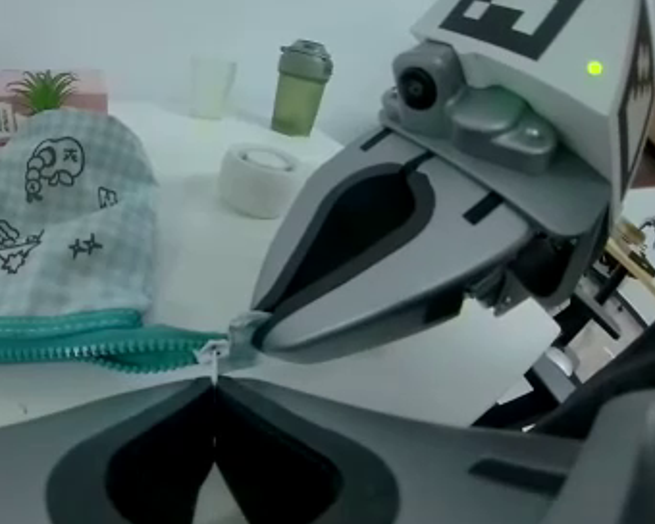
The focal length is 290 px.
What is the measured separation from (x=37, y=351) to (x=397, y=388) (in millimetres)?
180

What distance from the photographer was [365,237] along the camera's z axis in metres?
0.150

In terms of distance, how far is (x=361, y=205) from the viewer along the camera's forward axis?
0.465 ft

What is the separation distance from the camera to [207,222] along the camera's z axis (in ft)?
0.682

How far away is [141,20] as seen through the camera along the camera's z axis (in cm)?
36.5

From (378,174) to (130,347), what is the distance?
12.8 centimetres

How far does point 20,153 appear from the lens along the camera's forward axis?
0.325 ft

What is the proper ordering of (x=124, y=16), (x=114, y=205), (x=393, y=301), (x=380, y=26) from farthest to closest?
(x=380, y=26)
(x=124, y=16)
(x=114, y=205)
(x=393, y=301)

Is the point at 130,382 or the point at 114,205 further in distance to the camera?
the point at 114,205

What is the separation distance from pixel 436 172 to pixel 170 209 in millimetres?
187

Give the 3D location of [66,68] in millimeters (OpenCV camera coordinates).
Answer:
(-467, -384, 329)

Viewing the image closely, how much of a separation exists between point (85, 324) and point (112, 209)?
7.9 cm

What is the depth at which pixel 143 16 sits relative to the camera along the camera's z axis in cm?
36.2

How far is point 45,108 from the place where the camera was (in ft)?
0.537

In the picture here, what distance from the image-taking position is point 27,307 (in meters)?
0.074

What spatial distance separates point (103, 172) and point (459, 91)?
196 millimetres

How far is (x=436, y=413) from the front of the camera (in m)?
0.167

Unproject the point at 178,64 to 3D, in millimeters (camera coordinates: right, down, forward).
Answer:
(-277, -414, 463)

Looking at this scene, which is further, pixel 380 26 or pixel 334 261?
pixel 380 26

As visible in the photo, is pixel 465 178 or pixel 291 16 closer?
pixel 465 178

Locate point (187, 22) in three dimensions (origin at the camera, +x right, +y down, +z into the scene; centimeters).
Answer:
(-23.5, -48.3, 41.9)

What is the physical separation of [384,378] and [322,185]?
0.364 ft

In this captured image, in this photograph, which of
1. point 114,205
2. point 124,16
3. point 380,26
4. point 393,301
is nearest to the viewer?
point 393,301
